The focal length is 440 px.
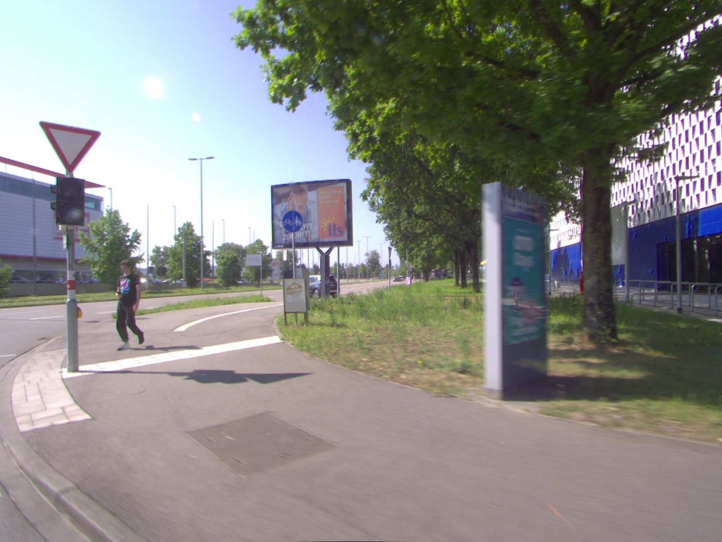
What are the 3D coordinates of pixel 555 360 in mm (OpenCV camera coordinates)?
(3237, 1428, 7448)

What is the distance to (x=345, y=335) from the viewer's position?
9.96 metres

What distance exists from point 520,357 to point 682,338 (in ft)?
21.2

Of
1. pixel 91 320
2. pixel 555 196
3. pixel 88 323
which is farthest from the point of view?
pixel 91 320

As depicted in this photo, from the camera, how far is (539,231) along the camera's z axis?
5918 mm

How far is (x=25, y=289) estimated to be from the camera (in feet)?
157

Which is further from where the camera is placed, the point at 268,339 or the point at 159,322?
the point at 159,322

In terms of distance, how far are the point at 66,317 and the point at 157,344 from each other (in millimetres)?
9370

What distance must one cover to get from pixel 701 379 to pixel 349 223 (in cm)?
1484

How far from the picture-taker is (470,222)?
2923 centimetres

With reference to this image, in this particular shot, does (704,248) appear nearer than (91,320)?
No

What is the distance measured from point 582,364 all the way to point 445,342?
111 inches

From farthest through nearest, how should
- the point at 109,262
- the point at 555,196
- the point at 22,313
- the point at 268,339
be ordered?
1. the point at 109,262
2. the point at 22,313
3. the point at 555,196
4. the point at 268,339

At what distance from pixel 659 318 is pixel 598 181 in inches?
252

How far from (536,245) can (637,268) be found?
107ft

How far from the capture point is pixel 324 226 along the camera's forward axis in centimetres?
1978

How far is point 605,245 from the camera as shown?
8453 mm

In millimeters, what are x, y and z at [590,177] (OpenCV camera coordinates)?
(4325, -1693, 8518)

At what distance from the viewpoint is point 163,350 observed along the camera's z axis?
8.60 meters

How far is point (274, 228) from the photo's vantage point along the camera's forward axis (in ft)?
66.5

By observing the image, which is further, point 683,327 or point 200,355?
point 683,327

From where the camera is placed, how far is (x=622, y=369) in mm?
6542

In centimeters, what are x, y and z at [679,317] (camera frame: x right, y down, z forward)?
(883, 125, 1253)
